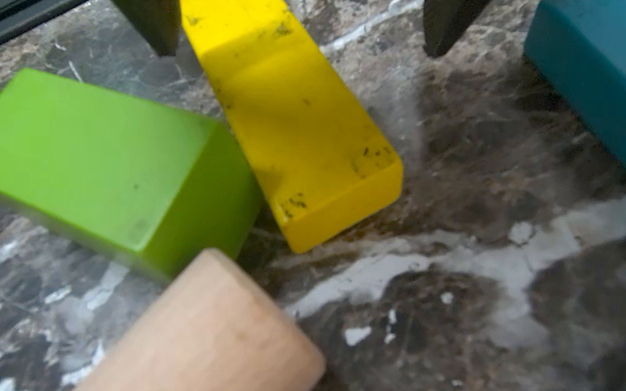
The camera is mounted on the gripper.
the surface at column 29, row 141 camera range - 8.1 cm.
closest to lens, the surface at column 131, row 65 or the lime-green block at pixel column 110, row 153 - The lime-green block at pixel column 110, row 153.
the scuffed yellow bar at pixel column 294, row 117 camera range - 9.3 cm.
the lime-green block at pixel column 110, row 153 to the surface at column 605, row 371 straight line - 10.3 cm.
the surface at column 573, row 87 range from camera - 9.3 cm.
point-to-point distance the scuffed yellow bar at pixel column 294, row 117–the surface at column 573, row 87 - 6.6 cm.
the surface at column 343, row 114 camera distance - 9.1 cm.
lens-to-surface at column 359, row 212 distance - 8.8 cm.
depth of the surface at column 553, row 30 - 9.6 cm.
